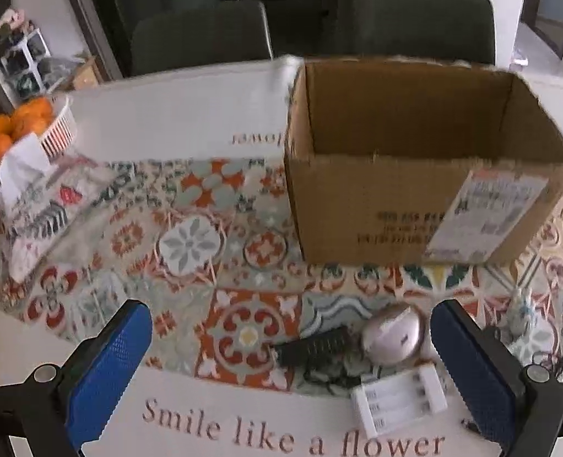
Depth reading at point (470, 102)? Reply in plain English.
31.4 cm, roughly.

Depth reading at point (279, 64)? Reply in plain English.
62.1 cm, roughly.

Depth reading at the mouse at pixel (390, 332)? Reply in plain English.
27.1 cm, roughly.

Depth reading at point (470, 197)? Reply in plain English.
23.6 cm, roughly.

